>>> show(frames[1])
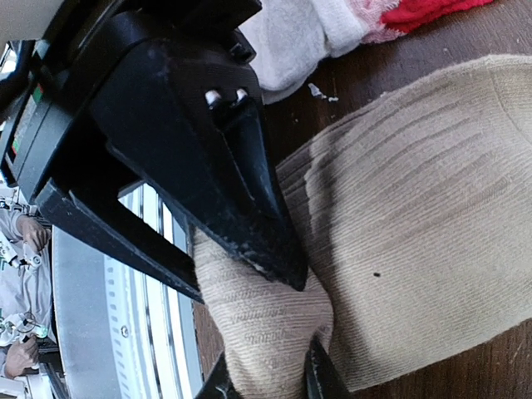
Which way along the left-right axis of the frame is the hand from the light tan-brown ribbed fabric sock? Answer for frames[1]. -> left
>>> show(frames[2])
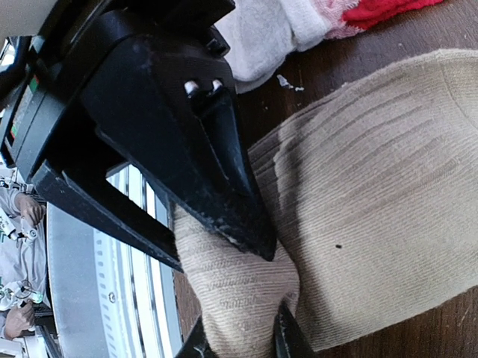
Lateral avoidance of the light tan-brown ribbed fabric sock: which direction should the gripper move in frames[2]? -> left
